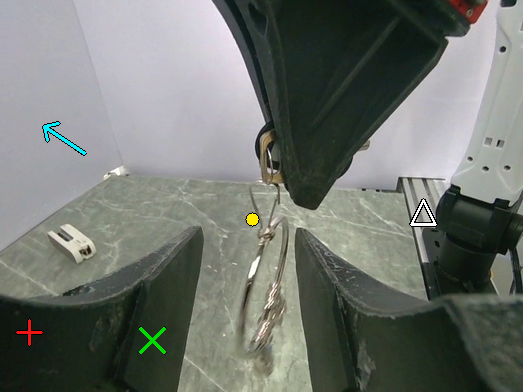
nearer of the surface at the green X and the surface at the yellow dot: The surface at the green X
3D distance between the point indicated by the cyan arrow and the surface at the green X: 73 centimetres
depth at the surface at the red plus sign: 4 centimetres
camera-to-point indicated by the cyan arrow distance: 65 centimetres
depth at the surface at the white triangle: 59 centimetres
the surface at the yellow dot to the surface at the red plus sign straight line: 57 centimetres
